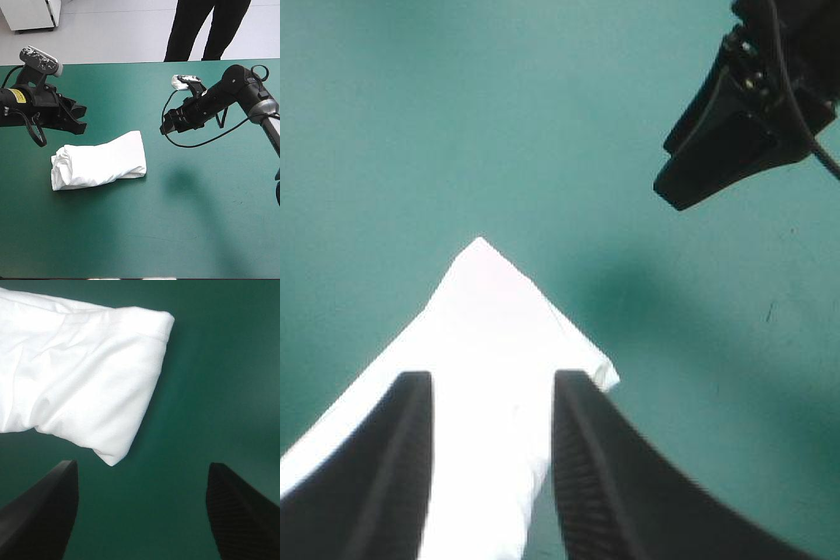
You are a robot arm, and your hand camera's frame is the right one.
Query: how far do I still have to push forward to be even with the T-shirt at (499, 319)
Roughly is fine.
Result: about 311 millimeters
